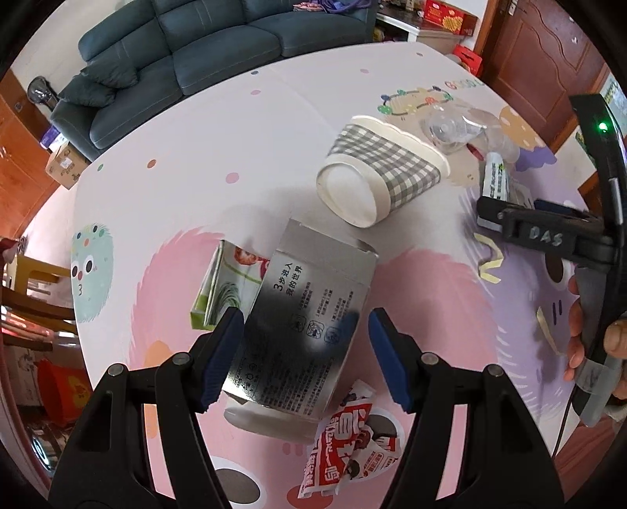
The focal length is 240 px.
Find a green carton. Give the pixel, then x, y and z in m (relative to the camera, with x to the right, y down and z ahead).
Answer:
(219, 290), at (-0.062, 0.029, 0.155)

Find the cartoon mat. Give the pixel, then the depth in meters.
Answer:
(165, 188), 0.212 meters

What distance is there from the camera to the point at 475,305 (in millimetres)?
158

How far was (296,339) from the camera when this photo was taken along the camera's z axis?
0.119 meters

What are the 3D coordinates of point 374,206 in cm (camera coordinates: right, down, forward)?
(4.5, -2.8, 16.2)

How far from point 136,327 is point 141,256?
0.219 feet

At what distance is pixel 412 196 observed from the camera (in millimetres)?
182

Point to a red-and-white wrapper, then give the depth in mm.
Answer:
(349,446), 100 mm

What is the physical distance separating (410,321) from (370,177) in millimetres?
106

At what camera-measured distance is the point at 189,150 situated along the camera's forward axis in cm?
22.8

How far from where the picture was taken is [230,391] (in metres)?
0.107

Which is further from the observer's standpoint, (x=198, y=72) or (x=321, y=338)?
(x=198, y=72)

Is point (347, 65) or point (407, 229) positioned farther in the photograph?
point (347, 65)

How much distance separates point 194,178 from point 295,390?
0.206 meters

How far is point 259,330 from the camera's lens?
0.393 feet

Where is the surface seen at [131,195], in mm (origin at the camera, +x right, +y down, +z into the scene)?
(-203, -58, 214)

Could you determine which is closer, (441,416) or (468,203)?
(441,416)

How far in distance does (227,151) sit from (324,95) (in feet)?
0.450

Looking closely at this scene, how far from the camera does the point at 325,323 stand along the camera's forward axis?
12.4cm

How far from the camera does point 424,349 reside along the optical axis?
149mm

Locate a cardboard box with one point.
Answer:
(64, 165)

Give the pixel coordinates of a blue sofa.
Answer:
(195, 47)

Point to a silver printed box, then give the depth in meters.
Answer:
(310,325), 0.123 meters
